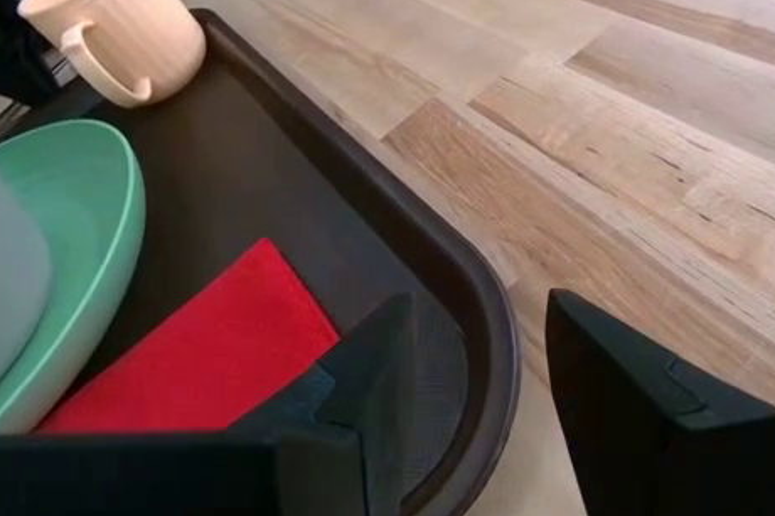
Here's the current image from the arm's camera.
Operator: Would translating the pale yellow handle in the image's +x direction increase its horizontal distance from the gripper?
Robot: no
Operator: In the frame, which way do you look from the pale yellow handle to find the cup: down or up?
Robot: up
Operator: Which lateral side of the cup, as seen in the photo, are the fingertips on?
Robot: right
